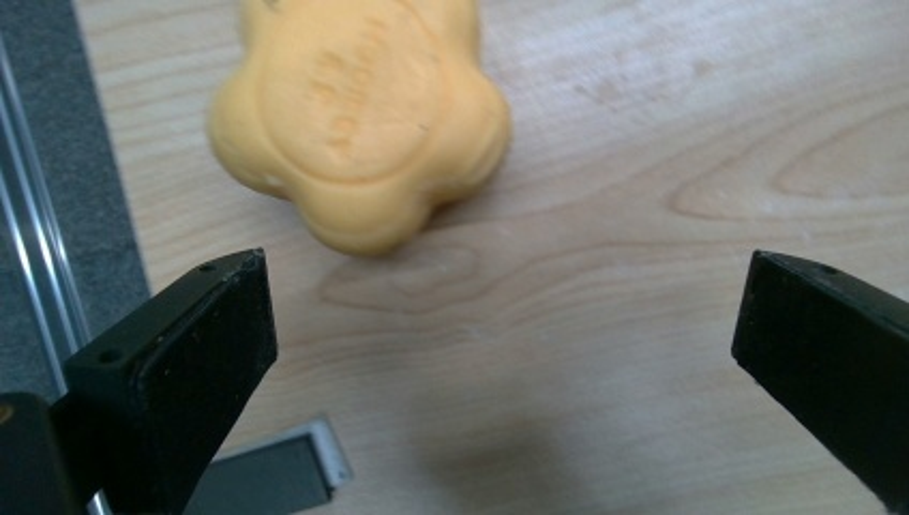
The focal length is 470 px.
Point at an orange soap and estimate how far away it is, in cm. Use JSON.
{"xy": [359, 114], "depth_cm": 9.1}
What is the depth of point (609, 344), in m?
0.128
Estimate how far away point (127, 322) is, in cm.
6.4
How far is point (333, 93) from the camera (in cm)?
9.1
